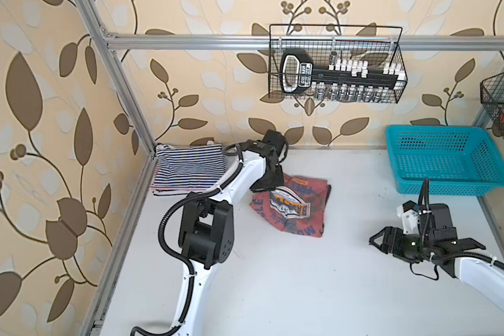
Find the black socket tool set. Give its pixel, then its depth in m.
(335, 79), 0.860 m
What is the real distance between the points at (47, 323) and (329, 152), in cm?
95.9
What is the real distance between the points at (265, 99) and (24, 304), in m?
0.823
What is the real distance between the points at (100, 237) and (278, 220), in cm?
52.3
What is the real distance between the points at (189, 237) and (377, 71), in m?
0.600
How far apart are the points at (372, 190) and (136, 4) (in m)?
0.881
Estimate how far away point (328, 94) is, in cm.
89.9
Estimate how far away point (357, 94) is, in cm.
89.5
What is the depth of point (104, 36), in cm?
91.4
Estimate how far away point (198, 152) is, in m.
1.120
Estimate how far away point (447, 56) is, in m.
0.982
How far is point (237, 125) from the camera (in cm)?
119.1
